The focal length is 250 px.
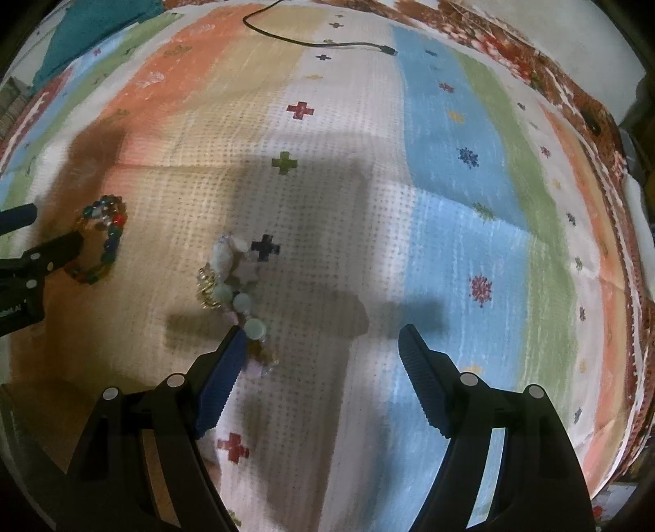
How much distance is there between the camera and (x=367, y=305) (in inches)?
5.18

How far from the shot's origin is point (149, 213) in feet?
0.43

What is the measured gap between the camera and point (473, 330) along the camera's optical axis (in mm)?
137

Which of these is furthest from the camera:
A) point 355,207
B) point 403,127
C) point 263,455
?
point 403,127

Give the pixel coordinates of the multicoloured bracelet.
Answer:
(102, 241)

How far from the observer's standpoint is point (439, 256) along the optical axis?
0.473 ft

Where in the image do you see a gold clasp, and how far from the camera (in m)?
(206, 289), 0.125 m

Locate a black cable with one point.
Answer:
[320,46]

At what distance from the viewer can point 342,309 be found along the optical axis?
130 mm

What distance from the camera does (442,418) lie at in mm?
66

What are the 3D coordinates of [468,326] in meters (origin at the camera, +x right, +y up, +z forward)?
(0.089, -0.037, 0.137)

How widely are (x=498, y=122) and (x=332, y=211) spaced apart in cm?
26.1

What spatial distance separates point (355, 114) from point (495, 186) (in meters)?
0.13

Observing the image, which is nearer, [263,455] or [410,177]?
[263,455]

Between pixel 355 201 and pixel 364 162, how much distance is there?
0.106 feet

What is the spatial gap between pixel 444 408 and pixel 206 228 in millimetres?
144

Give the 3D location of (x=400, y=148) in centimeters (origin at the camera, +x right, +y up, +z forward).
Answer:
(5.4, 8.8, 16.5)

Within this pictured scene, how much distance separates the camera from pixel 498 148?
0.634 ft

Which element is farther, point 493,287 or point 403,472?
point 493,287

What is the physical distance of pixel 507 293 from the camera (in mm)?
148
